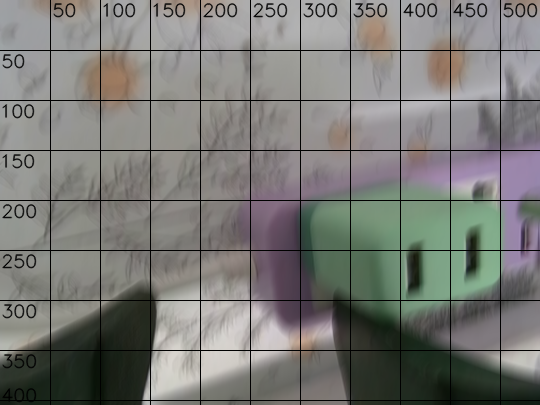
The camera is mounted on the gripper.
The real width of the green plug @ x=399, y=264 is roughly 2 in.
